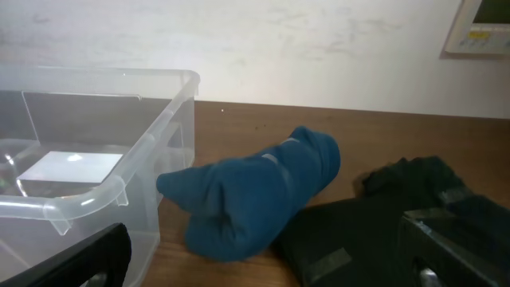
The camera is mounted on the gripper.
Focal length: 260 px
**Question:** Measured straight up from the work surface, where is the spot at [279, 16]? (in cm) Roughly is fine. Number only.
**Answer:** 19

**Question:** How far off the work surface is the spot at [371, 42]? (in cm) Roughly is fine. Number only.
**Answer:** 15

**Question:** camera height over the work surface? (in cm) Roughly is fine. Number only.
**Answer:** 25

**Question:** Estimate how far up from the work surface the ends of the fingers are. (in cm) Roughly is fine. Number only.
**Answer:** 17

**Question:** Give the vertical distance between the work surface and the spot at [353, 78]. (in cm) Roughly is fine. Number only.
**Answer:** 7

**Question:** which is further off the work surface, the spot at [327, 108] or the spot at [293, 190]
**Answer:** spot at [293, 190]

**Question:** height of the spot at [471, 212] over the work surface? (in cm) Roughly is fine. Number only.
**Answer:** 6

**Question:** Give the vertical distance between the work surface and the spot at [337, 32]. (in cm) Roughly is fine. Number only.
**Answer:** 17

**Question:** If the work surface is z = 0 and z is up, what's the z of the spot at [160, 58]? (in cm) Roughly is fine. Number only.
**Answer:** 10

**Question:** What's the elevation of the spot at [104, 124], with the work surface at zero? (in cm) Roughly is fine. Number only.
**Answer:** 4

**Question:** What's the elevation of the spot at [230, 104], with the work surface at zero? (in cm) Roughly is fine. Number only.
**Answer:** 0

